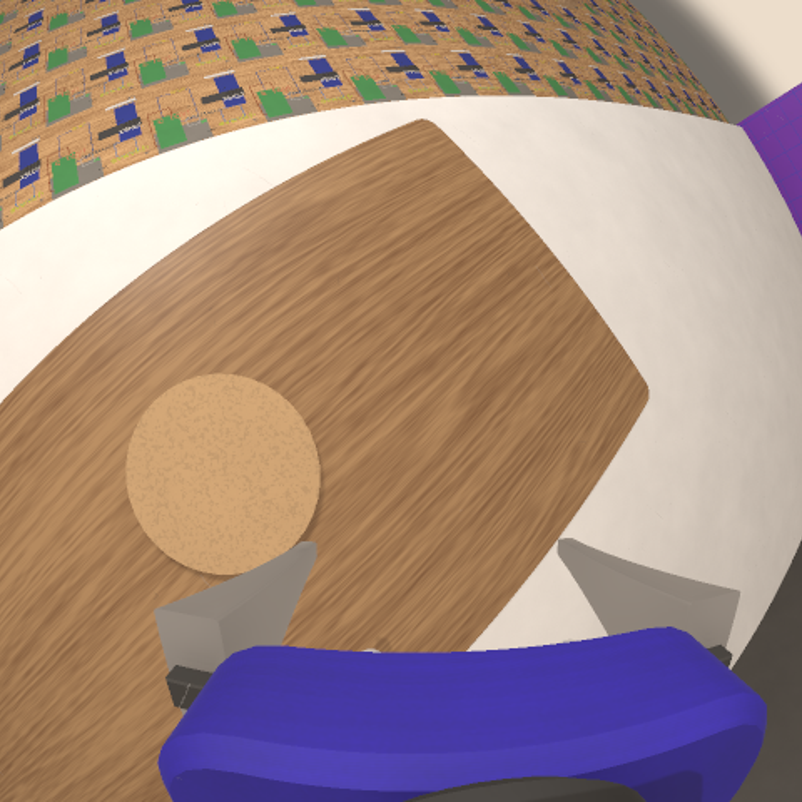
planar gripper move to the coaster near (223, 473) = 4 inches to the left; 1 inch up
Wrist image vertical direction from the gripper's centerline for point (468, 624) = down
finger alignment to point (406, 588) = 1 inch to the left; 2 inches down
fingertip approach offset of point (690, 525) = 6 inches
